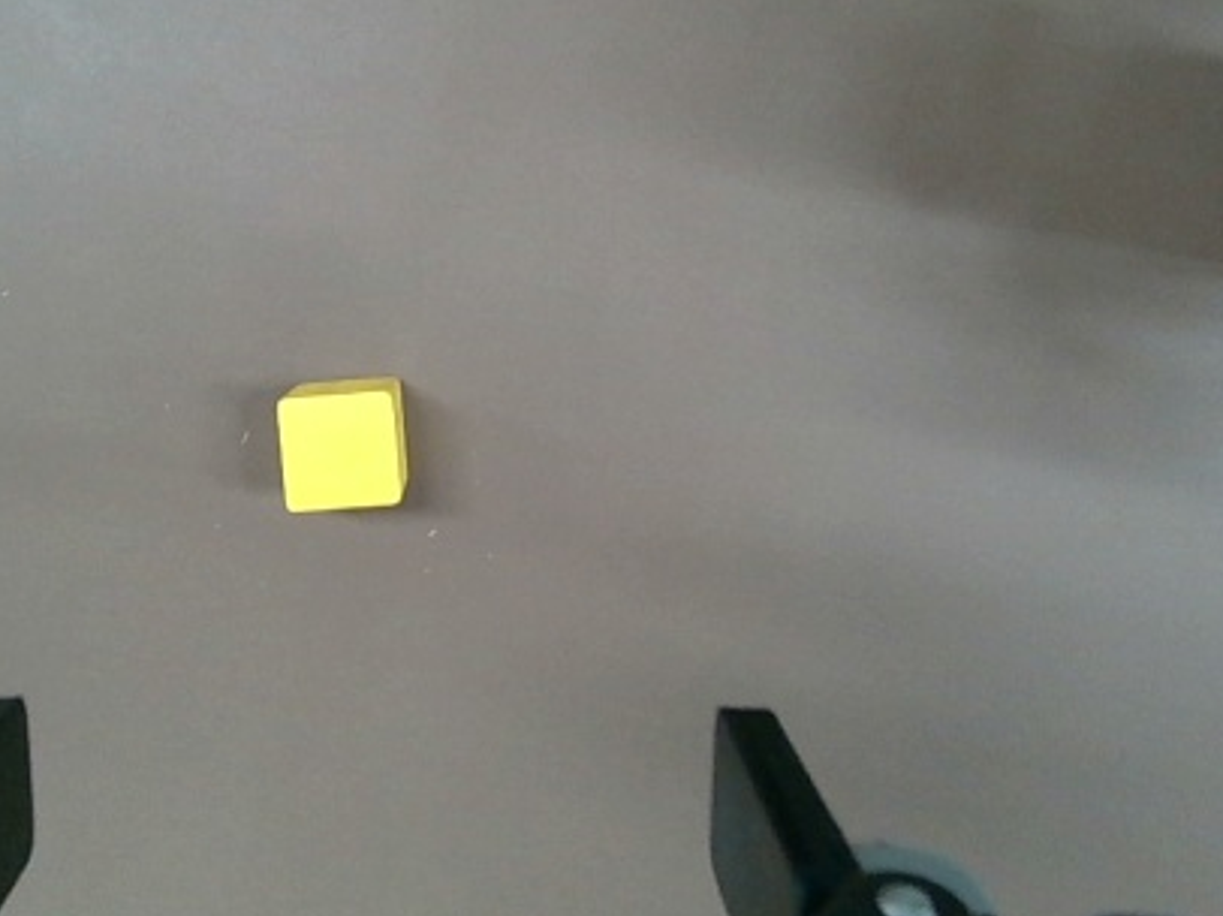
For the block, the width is 54mm.
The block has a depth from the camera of 494mm.
